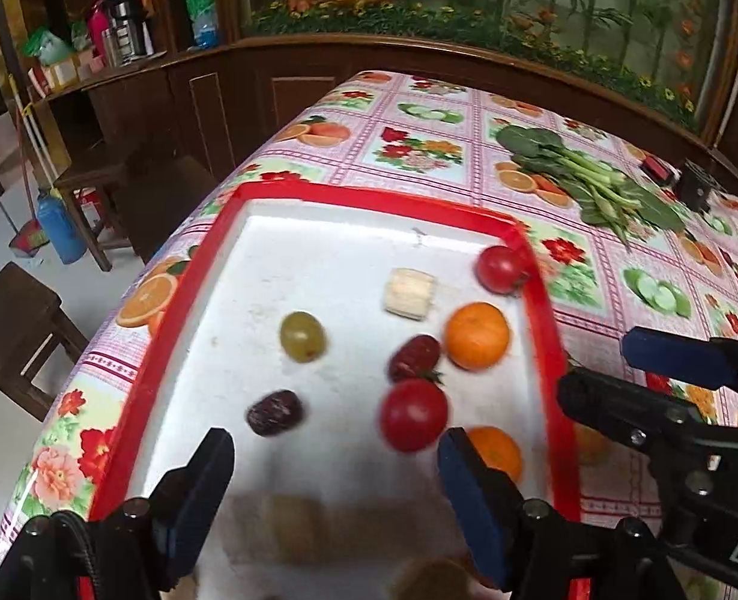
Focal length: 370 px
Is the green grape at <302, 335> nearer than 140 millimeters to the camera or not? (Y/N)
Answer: N.
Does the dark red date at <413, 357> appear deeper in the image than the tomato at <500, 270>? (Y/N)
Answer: N.
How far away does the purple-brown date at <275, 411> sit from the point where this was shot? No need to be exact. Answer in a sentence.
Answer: The purple-brown date at <275, 411> appears at a camera distance of 152 millimeters.
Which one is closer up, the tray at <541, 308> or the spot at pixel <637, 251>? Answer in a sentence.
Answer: Between the tray at <541, 308> and the spot at pixel <637, 251>, the lens is nearest to the tray at <541, 308>.
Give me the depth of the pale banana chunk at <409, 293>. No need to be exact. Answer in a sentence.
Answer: The distance from the camera to the pale banana chunk at <409, 293> is 195 millimeters.
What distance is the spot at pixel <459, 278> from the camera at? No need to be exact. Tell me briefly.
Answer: The spot at pixel <459, 278> sits 237 millimeters from the camera.
